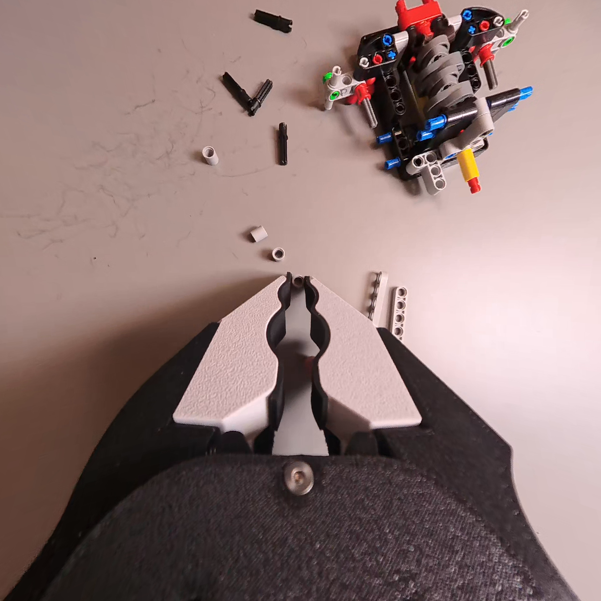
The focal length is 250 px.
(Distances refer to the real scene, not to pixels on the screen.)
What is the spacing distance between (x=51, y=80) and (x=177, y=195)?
10.2 centimetres

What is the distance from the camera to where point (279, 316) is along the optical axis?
4.00 inches

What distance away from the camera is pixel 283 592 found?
0.04 metres

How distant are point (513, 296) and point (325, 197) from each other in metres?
0.14

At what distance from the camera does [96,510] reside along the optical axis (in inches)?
1.89

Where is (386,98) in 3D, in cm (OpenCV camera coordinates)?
(5.0, -11.8, 14.7)

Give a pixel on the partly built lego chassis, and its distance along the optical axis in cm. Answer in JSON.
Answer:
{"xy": [429, 94], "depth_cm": 14.1}

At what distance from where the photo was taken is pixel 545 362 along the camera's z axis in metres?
0.16

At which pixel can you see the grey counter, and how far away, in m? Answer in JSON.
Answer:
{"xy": [97, 292], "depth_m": 0.150}

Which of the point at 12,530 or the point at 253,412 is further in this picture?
the point at 12,530

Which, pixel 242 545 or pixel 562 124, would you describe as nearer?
pixel 242 545

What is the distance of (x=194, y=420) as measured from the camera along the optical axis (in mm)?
63

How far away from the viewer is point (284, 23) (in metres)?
0.16

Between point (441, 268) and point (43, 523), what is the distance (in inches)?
10.99

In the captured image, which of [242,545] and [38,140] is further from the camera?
[38,140]

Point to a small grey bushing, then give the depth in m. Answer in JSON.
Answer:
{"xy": [297, 280], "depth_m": 0.156}

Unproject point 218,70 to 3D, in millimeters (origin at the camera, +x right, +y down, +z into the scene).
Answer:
(-51, -144, 158)

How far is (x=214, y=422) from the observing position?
6.3 centimetres

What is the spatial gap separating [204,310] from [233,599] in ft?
0.43

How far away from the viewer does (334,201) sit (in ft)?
0.52
